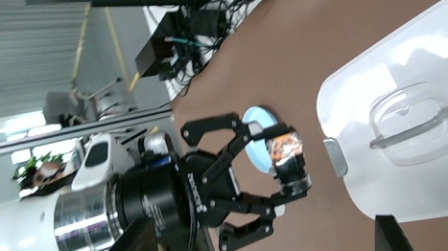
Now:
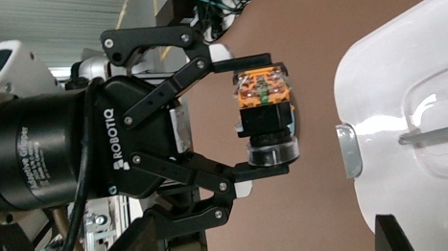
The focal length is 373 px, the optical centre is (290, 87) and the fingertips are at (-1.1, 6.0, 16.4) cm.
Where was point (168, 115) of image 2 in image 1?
[228, 172]
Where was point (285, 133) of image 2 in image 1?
[302, 172]
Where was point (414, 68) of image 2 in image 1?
[372, 93]
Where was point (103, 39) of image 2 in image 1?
[182, 131]
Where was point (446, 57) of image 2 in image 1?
[391, 84]
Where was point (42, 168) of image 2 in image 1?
[160, 218]
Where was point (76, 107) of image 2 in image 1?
[172, 177]
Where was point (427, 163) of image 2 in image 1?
[391, 157]
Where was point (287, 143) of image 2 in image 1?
[304, 178]
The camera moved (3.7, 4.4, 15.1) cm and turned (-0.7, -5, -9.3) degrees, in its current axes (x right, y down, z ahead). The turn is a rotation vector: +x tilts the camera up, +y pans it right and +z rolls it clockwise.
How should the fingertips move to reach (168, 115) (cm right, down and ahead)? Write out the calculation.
Same point in image 1: (228, 172)
Lens distortion: small
With the camera's turn undone = (228, 172) rotated by (0.7, 5, 9.3) degrees = (249, 158)
Parallax in x = 249 − 168 = 81 px
Pixels from centre = 249 − 290 = -41 px
Depth = (focal length × move right − pixels from centre × move ahead) / parallax = (373 × 3.7 − (-41) × 15.1) / 81 = (1380.1 − (-619.1)) / 81 = 1999.2 / 81 = 24.7 cm
Right of the camera = (x − centre x) × depth / focal length = (168 − 290) × 24.7 / 373 = -8.1 cm
Down from the camera = (y − centre y) × depth / focal length = (115 − 87) × 24.7 / 373 = 1.9 cm
Offset = (right, down, depth) − fingertips = (-8.1, 1.9, 24.7) − (-1.1, 6.0, 16.4) = (-7.0, -4.1, 8.3) cm
If I closed now, would that point be between the fingertips? no
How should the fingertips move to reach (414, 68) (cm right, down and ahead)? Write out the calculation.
Same point in image 1: (372, 93)
Lens distortion: small
With the camera's turn undone = (372, 93) rotated by (0.7, 5, 9.3) degrees = (405, 105)
Parallax in y = 105 − 68 = 37 px
Pixels from centre = 105 − 87 = 18 px
Depth = (focal length × move down − pixels from centre × move ahead) / parallax = (373 × 4.4 − 18 × 15.1) / 37 = (1641.2 − 271.8) / 37 = 1369.4 / 37 = 37.0 cm
Right of the camera = (x − centre x) × depth / focal length = (414 − 290) × 37.0 / 373 = 12.3 cm
Down from the camera = (y − centre y) × depth / focal length = (68 − 87) × 37.0 / 373 = -1.9 cm
Offset = (right, down, depth) − fingertips = (12.3, -1.9, 37.0) − (-1.1, 6.0, 16.4) = (13.4, -7.9, 20.6) cm
If I closed now, would that point be between the fingertips? no
